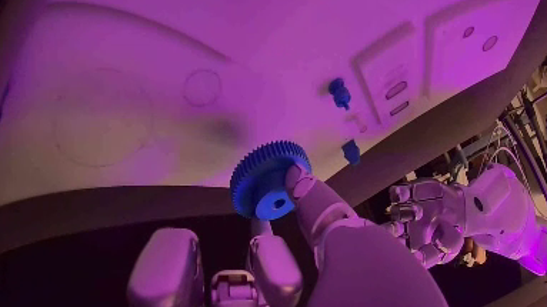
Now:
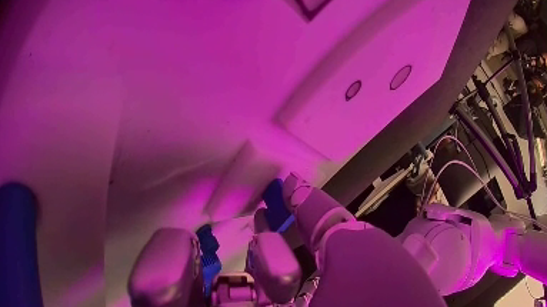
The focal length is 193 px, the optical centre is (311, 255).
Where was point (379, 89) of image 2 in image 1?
[476, 44]
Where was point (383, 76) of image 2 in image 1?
[481, 34]
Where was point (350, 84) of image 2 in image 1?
[467, 26]
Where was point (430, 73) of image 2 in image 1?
[502, 56]
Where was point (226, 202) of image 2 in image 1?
[377, 56]
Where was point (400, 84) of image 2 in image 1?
[486, 50]
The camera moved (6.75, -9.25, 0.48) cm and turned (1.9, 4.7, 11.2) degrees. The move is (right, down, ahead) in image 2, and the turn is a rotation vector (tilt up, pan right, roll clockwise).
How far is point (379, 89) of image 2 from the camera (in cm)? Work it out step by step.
Match in image 1: (476, 44)
Lens distortion: too large to triangulate
Depth ≈ 11.0 cm
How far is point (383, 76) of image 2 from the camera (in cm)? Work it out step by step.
Match in image 1: (481, 34)
Lens distortion: too large to triangulate
Depth ≈ 9.8 cm
